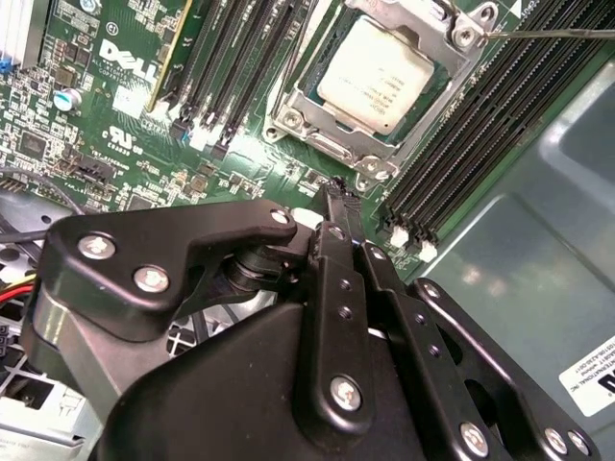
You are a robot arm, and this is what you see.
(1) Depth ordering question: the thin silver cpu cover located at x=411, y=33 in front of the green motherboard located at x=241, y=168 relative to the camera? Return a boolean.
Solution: True
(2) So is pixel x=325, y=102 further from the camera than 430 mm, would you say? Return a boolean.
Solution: False
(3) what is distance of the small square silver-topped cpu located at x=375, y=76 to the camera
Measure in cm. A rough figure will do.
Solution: Maybe 17 cm.
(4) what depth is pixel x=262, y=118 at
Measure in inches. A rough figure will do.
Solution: 7 in from the camera.
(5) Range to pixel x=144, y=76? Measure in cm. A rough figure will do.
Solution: 18 cm, roughly.
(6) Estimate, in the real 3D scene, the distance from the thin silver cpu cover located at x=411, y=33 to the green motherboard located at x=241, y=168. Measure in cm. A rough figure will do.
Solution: Looks like 10 cm.
